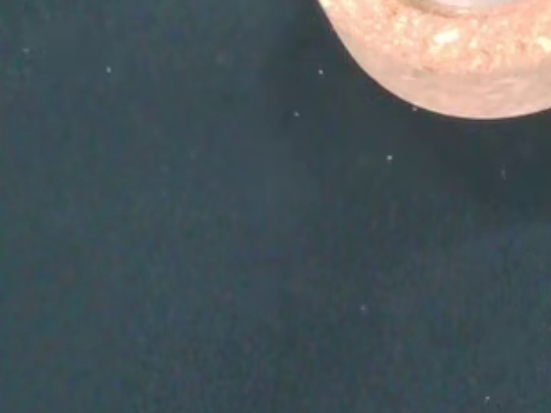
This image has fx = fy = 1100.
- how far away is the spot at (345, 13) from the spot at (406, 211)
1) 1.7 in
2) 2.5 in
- 1
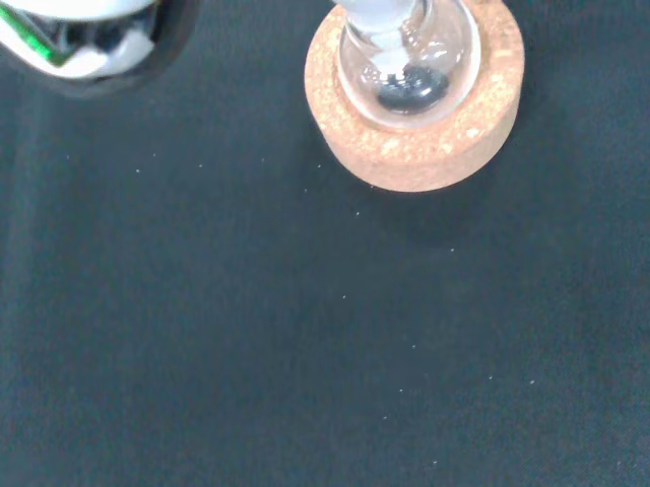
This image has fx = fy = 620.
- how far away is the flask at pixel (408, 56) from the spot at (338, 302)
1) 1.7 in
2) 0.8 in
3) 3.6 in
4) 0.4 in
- 3
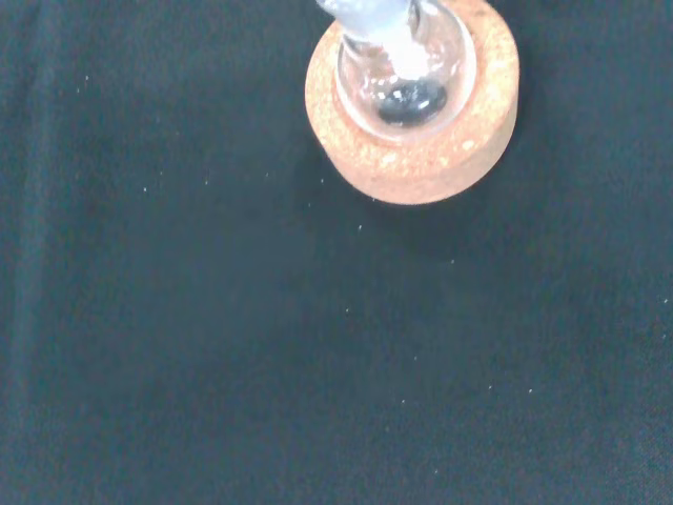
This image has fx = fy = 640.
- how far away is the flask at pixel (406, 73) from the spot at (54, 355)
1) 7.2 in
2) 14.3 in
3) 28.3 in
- 1
